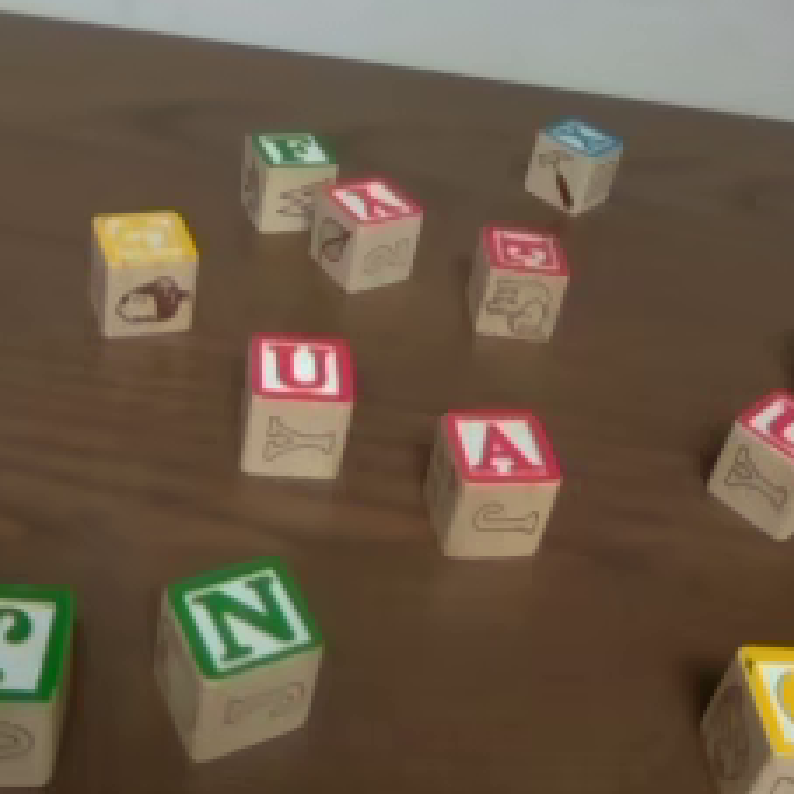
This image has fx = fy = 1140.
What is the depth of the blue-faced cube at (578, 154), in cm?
52.4
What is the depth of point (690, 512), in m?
0.365
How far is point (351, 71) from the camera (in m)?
0.608
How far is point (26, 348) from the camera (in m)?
0.369
